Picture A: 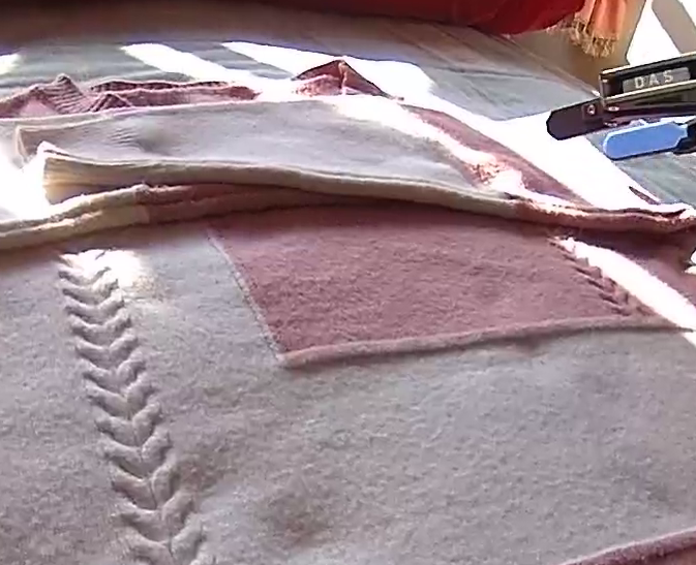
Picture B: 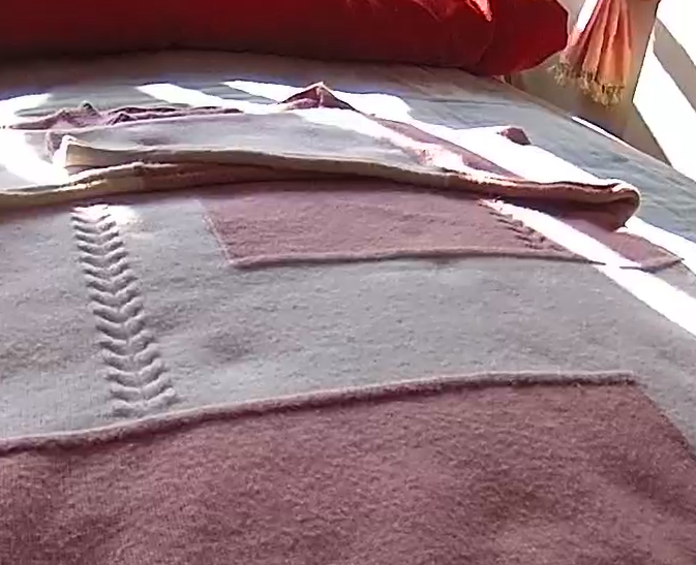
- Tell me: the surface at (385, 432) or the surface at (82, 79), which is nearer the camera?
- The surface at (385, 432)
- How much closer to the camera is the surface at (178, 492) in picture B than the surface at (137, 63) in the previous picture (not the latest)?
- 32.1 cm
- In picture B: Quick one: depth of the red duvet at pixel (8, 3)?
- About 69.2 cm
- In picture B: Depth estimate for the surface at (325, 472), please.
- About 21.6 cm
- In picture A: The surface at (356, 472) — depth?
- About 21.1 cm
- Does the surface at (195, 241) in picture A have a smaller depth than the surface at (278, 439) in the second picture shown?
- No
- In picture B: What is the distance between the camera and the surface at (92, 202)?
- About 37.0 cm
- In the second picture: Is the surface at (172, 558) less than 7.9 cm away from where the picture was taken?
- No
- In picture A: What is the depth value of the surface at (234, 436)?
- About 21.3 cm
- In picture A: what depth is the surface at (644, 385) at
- About 29.0 cm
